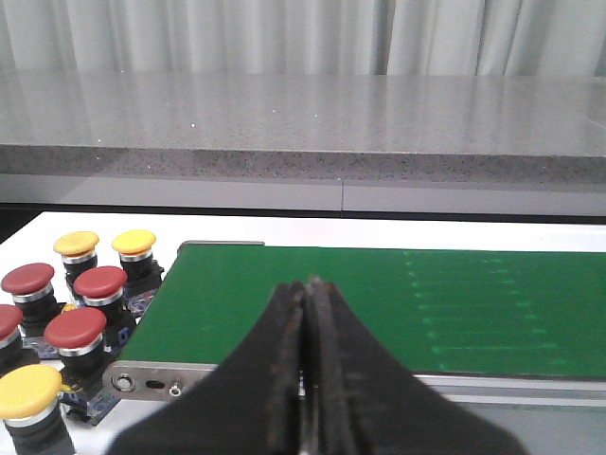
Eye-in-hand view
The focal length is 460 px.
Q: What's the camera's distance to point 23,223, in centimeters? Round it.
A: 66
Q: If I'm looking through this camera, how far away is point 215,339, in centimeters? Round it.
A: 31
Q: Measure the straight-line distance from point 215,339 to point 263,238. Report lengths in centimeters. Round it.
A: 27
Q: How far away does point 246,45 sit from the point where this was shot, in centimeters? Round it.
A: 104
